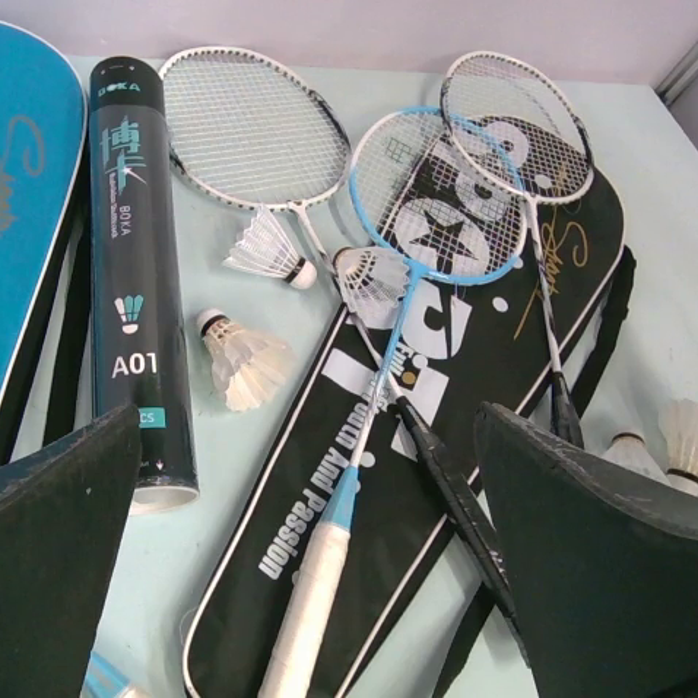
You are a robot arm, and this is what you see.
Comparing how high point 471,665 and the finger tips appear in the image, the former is lower.
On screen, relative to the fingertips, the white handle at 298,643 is lower.
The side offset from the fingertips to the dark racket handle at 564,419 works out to 8 in to the right.
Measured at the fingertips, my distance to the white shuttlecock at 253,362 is 10 in.
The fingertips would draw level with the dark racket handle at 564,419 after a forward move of 7 in.
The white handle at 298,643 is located 10 in from the end effector's fingertips.
